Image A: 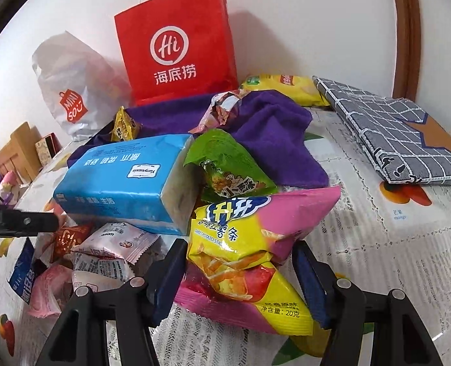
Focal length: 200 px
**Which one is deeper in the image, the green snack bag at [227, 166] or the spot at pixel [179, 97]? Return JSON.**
{"result": "spot at pixel [179, 97]"}

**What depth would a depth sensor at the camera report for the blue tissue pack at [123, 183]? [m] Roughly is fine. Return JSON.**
{"result_m": 0.14}

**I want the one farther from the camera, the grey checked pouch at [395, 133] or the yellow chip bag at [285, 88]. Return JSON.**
{"result": "yellow chip bag"}

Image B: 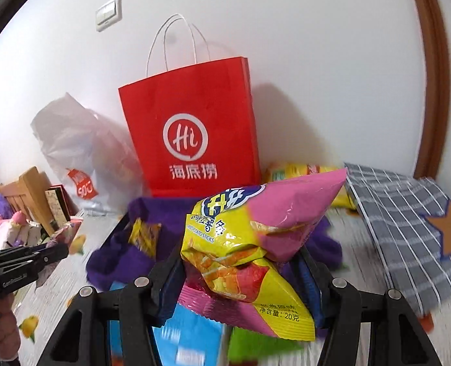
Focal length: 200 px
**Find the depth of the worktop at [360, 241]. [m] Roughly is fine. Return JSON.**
{"result_m": 0.26}

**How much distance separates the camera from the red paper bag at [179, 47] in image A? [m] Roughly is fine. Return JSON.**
{"result_m": 0.31}

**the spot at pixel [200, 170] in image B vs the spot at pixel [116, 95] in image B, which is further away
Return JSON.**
{"result": "spot at pixel [116, 95] in image B"}

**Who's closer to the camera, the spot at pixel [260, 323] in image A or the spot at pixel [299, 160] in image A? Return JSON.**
{"result": "spot at pixel [260, 323] in image A"}

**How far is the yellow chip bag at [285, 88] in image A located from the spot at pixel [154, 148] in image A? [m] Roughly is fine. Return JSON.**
{"result_m": 0.30}

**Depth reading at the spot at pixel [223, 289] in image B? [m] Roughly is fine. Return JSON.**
{"result_m": 0.08}

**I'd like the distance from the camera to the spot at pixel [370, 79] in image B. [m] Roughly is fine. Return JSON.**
{"result_m": 0.31}

